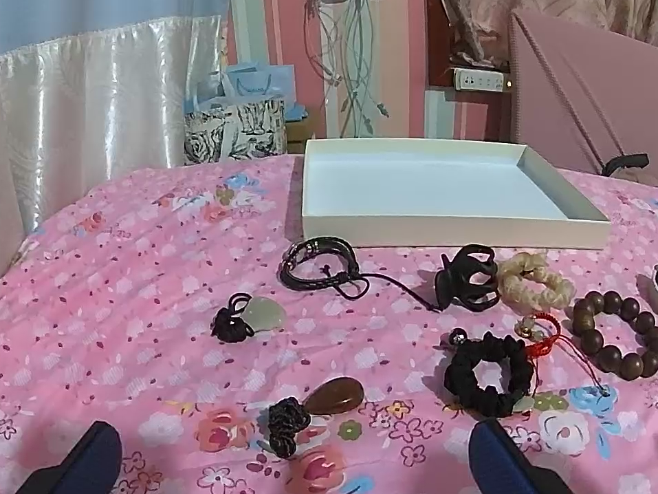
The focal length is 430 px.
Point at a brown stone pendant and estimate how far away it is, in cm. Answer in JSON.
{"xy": [335, 398], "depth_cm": 24.5}
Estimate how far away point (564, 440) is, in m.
0.203
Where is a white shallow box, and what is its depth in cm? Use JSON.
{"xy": [451, 230], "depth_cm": 36.5}
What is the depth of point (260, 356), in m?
0.283
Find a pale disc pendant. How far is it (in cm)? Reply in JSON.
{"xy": [265, 312], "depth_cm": 31.3}
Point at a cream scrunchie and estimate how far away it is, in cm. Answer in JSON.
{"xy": [535, 281], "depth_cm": 31.3}
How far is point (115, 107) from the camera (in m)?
0.583
